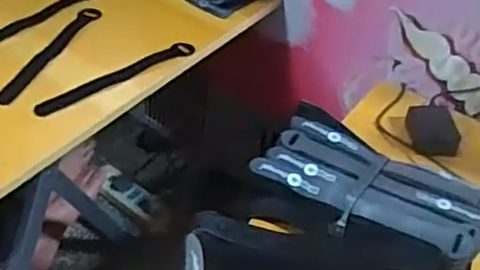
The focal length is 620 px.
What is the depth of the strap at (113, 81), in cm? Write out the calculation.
Edge pixels: (33, 112), (192, 45)
True size ~ 18.7 cm
Size in pixels = sqrt((192 - 33)**2 + (112 - 45)**2) = 173 px
Depth = focal length * true size / size in pixels = 620 * 18.7 / 173 = 67.0 cm
